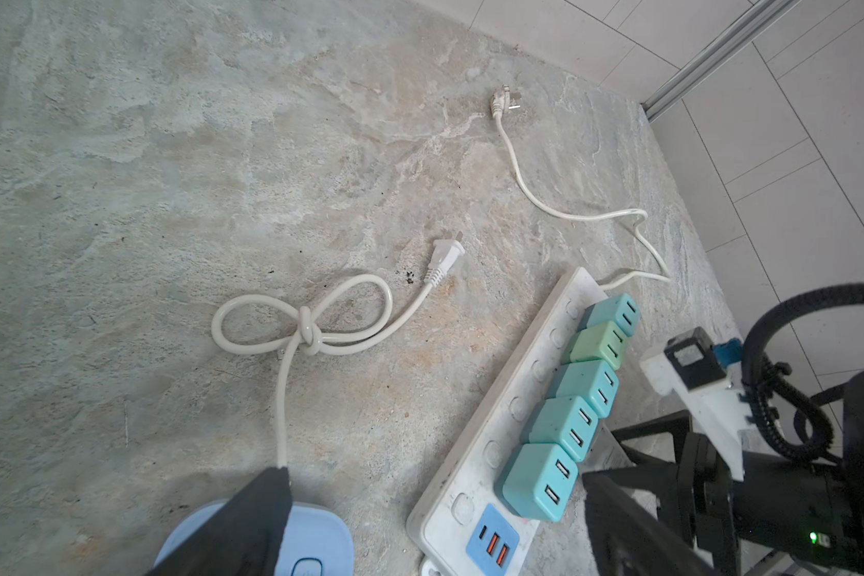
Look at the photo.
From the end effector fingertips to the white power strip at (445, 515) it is 16.1 cm.
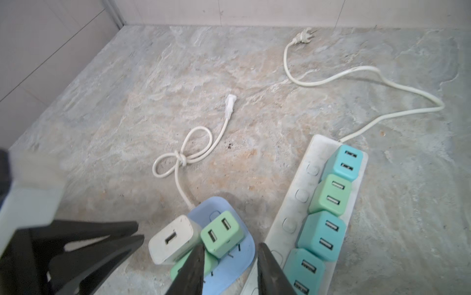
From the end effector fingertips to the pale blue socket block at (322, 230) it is 11.5 cm.
